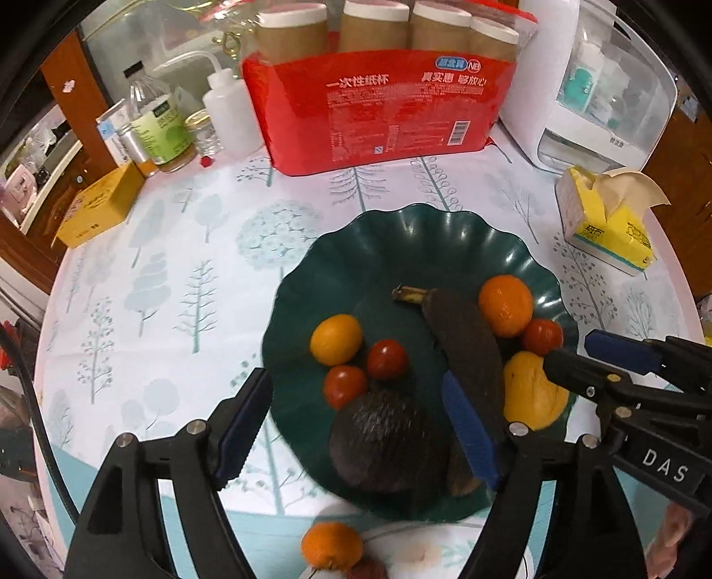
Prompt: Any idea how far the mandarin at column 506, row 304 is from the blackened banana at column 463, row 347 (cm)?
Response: Approx. 4.6 centimetres

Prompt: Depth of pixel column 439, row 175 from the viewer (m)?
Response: Approx. 0.278 metres

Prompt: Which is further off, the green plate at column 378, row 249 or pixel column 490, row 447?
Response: The green plate at column 378, row 249

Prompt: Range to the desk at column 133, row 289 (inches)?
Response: Approx. 9.2 inches

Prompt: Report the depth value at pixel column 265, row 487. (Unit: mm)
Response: Approx. 158 millimetres

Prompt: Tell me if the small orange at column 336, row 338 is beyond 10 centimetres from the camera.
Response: Yes

